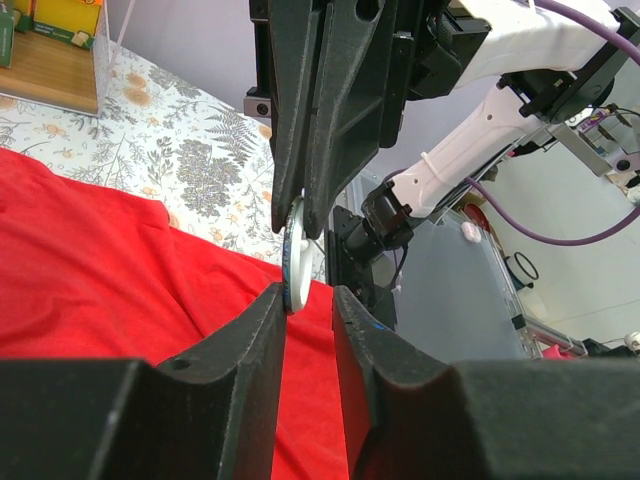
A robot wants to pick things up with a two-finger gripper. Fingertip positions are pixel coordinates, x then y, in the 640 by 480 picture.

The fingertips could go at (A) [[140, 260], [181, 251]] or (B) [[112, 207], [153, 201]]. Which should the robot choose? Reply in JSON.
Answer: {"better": "A", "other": "slips"}

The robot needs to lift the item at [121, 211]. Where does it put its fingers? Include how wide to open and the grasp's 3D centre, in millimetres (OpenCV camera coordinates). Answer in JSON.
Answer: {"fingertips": [[132, 257], [184, 245]], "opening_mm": 65, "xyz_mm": [-175, 8, 448]}

